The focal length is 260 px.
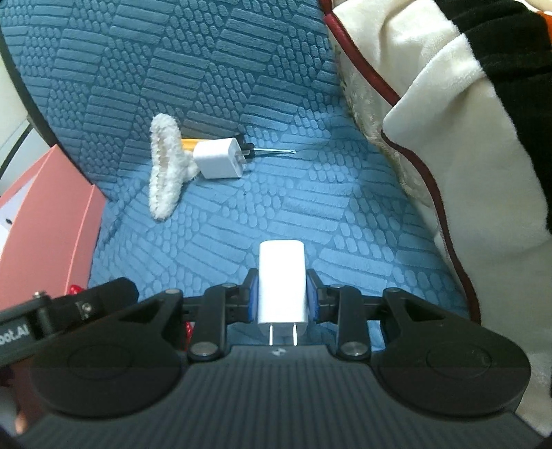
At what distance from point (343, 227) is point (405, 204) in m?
0.07

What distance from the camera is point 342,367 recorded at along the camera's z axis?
0.167 ft

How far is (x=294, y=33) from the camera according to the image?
205 millimetres

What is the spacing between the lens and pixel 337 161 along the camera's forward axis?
0.27 metres

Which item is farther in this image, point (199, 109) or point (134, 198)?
point (134, 198)

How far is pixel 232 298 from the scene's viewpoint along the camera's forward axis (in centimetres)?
9.8

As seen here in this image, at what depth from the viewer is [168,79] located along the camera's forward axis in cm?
21.8

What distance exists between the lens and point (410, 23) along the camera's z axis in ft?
0.38

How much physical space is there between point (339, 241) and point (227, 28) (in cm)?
23.0

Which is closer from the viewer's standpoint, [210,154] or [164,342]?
[164,342]

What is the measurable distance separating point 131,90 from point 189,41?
0.266 ft

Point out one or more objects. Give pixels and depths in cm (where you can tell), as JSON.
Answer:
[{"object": "white charger", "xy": [282, 284], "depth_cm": 11.9}, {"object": "cream blanket", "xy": [466, 155]}, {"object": "thin screwdriver", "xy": [272, 151], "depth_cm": 29.6}]

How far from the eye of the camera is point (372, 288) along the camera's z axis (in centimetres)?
19.8

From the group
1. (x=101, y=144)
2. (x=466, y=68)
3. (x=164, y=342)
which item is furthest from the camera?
(x=101, y=144)

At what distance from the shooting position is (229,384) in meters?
0.05

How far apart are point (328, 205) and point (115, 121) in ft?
0.84

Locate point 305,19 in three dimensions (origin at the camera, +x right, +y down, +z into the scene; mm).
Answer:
(26, -193, 196)

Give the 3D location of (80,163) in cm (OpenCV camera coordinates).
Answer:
(-26.0, -7.0, 25.7)
